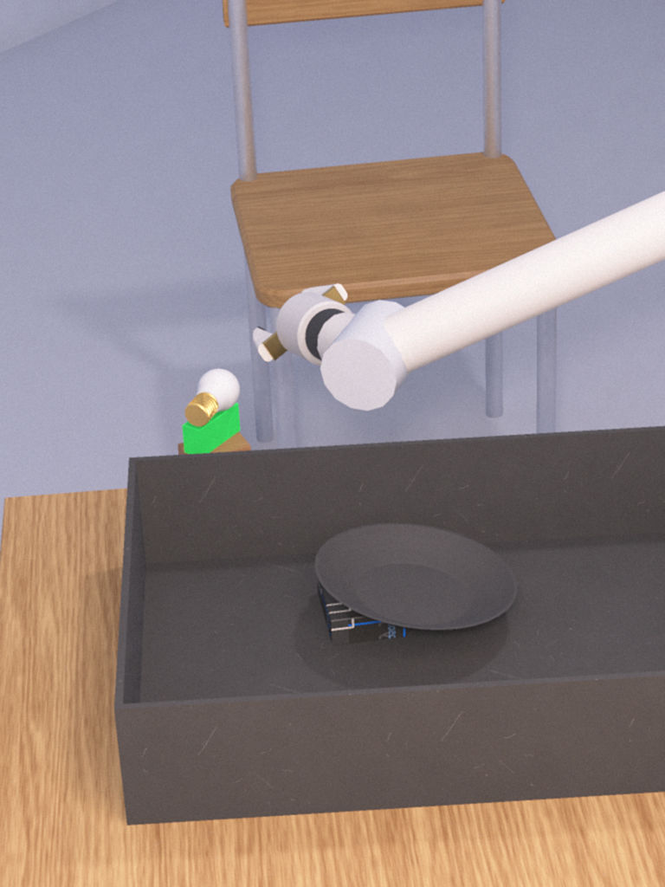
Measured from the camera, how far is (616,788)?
1904 millimetres

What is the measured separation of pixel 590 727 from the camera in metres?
1.871

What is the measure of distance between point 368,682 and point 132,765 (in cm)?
27.4

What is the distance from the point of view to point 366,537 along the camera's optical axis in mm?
2169

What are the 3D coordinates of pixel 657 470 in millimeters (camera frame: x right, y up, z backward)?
(315, -26, -2212)

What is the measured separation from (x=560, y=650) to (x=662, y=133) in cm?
281.9

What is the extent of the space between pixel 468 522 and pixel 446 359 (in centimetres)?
170.4

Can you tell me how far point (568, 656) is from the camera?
207.5cm

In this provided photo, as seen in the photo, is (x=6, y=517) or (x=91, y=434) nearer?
(x=6, y=517)

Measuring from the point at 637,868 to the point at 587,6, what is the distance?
3.861 m

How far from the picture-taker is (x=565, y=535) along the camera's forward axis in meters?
2.244

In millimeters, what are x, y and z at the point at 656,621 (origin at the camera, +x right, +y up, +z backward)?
(301, -165, -2117)

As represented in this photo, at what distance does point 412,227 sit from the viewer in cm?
330.4

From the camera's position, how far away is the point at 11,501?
2355 millimetres

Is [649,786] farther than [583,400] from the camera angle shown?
No

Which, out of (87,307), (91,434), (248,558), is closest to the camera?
(248,558)

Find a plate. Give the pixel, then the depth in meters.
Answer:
(416, 576), 2.145 meters

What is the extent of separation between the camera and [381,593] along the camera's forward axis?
83.06 inches

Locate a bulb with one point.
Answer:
(212,396)
